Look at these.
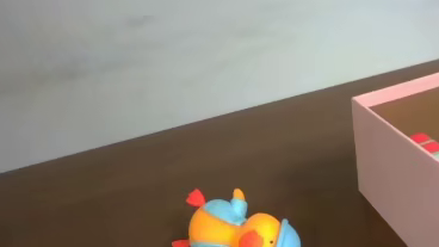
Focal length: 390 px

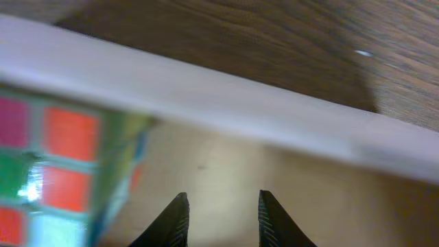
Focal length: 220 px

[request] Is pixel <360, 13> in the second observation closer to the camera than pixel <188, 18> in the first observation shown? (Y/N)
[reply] Y
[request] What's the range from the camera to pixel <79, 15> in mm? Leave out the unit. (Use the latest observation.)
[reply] 112
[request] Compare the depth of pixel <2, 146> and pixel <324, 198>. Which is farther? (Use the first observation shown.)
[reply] pixel <2, 146>
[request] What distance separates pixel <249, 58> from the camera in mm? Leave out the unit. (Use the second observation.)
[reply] 118
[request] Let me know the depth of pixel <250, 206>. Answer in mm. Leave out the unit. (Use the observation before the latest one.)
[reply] 398
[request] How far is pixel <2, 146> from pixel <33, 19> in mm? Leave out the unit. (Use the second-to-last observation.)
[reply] 202
